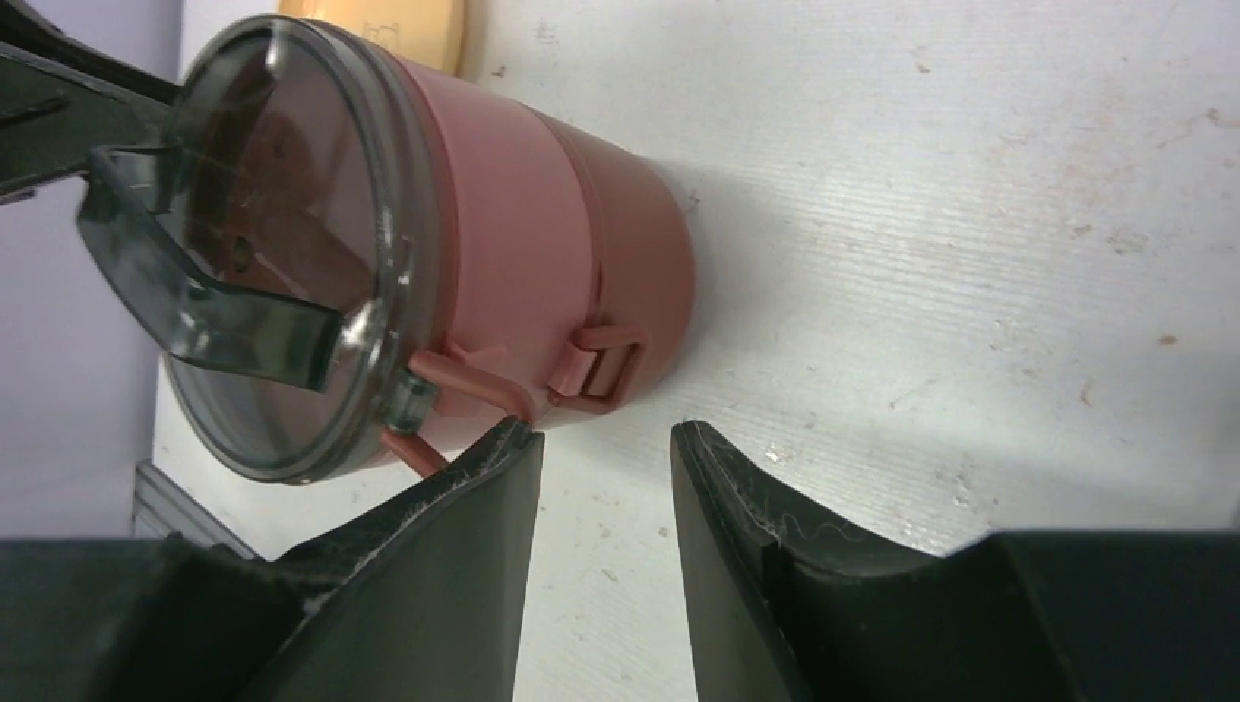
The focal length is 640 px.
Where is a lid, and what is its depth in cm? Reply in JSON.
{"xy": [281, 300], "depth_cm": 15.8}
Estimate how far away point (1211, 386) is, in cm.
20.7
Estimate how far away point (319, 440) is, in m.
0.180
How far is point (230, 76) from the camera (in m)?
0.196
